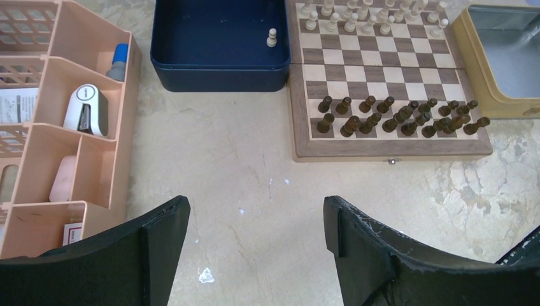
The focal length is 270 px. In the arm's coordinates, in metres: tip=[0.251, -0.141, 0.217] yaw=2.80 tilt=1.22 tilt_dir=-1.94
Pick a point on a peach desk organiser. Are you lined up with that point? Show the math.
Peach desk organiser: at (58, 41)
Going straight down, the gripper lands at: (251, 239)
Error right in the picture ≈ -0.227 m
Error up in the picture ≈ 0.204 m
Picture right, in the arm's axes = (cos(yaw), sin(yaw)) = (cos(2.80), sin(2.80)) = (-0.942, 0.335)
Picture up, in the arm's axes = (-sin(yaw), cos(yaw)) = (-0.335, -0.942)
Move = error right * picture right + error up * picture up = -0.227 * (-0.942, 0.335) + 0.204 * (-0.335, -0.942) = (0.145, -0.268) m
Goal = tip + move = (0.251, -0.141) + (0.145, -0.268) = (0.396, -0.409) m
Length of the move = sqrt(0.145^2 + (-0.268)^2) = 0.305 m
Lined up (within 0.02 m)? 0.305 >= 0.02, so no
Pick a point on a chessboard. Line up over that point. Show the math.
Chessboard: at (402, 65)
Going straight down, the gripper lands at: (251, 239)
Error right in the picture ≈ 0.223 m
Error up in the picture ≈ 0.259 m
Picture right, in the arm's axes = (cos(yaw), sin(yaw)) = (cos(2.80), sin(2.80)) = (-0.942, 0.335)
Picture up, in the arm's axes = (-sin(yaw), cos(yaw)) = (-0.335, -0.942)
Move = error right * picture right + error up * picture up = 0.223 * (-0.942, 0.335) + 0.259 * (-0.335, -0.942) = (-0.297, -0.169) m
Goal = tip + move = (0.251, -0.141) + (-0.297, -0.169) = (-0.046, -0.310) m
Length of the move = sqrt((-0.297)^2 + (-0.169)^2) = 0.342 m
Already lined up (within 0.02 m)? 0.342 >= 0.02, so no
